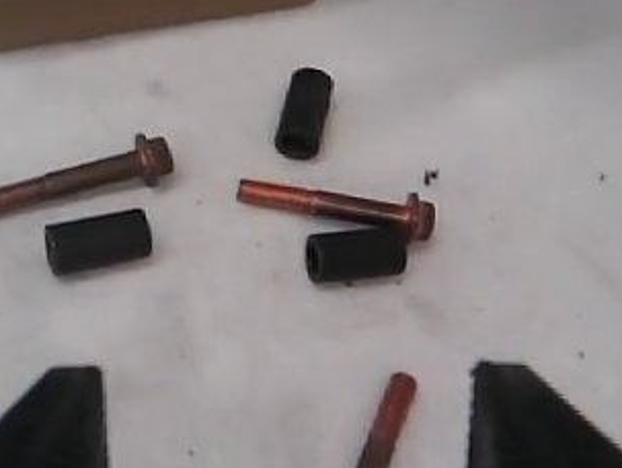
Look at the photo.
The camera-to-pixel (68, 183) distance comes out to 13.7in.
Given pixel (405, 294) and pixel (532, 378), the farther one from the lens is pixel (405, 294).
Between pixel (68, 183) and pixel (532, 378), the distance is 10.3in.
